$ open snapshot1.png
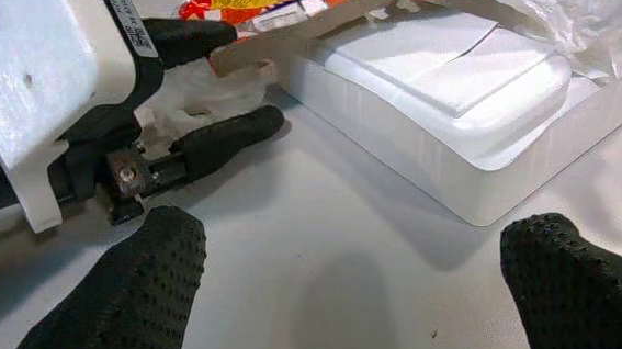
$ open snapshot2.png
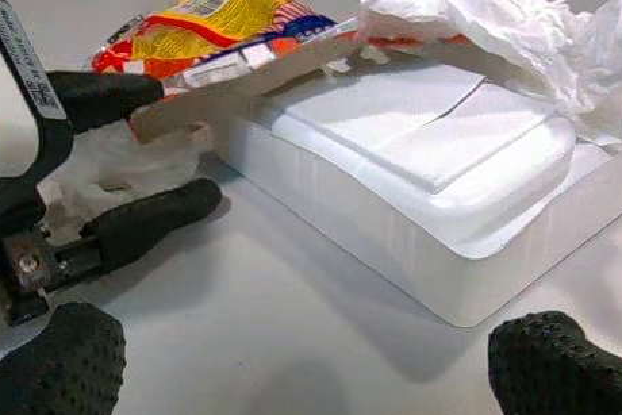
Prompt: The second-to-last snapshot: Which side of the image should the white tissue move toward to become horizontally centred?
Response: left

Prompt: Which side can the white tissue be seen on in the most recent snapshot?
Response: right

